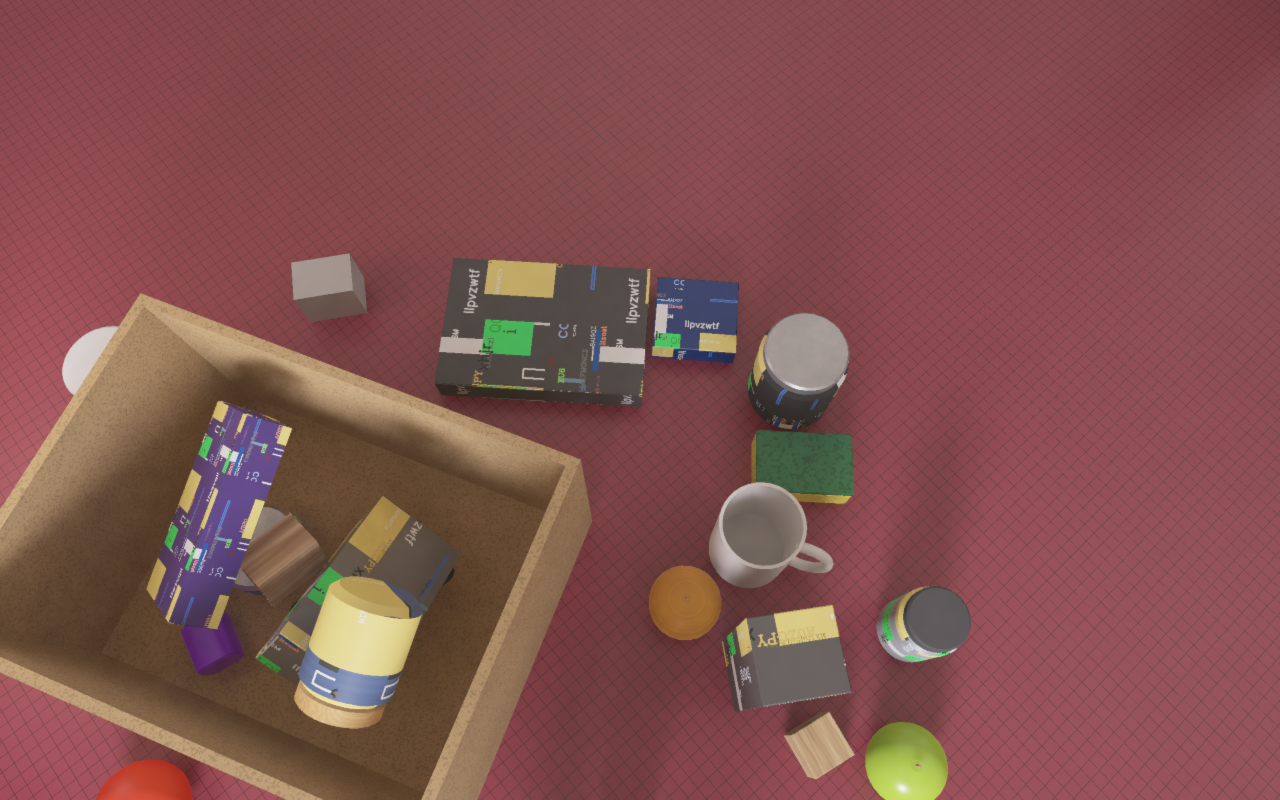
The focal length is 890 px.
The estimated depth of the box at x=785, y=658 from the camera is 26.5 in.
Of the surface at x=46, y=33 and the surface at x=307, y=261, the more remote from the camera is the surface at x=46, y=33.
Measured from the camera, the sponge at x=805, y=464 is 35.2 in away.
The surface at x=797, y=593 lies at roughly 34.9 in from the camera.
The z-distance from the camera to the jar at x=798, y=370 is 33.4 in.
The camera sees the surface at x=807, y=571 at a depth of 34.0 in.
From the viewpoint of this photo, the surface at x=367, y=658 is 25.6 in away.
